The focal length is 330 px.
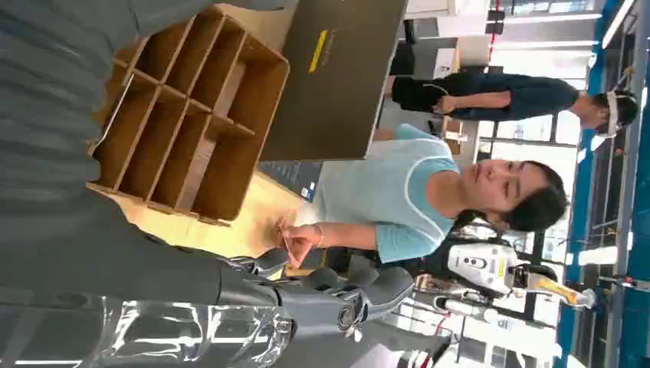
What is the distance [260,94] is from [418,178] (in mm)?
689

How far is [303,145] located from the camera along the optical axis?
0.436 meters

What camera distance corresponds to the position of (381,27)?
1.369 feet

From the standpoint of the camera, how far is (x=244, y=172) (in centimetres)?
34.4

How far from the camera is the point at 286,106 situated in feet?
1.640

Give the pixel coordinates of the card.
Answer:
(287, 244)

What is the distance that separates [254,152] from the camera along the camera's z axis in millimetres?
348

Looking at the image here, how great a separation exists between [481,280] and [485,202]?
1431 mm

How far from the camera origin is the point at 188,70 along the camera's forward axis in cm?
31.5

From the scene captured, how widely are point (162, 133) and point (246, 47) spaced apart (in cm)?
13.4

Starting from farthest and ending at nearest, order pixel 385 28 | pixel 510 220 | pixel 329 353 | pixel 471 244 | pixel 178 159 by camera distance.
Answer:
pixel 329 353
pixel 471 244
pixel 510 220
pixel 385 28
pixel 178 159

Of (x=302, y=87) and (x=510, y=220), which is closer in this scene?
(x=302, y=87)

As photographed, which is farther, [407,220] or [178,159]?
[407,220]

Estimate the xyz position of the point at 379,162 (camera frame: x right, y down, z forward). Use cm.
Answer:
(16.5, -7.5, 102.4)

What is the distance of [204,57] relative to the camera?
31.6 centimetres

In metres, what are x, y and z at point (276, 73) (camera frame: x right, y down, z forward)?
(-0.056, -0.127, 0.375)

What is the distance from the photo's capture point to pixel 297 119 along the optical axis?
18.37 inches

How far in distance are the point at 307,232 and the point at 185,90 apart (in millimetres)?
465
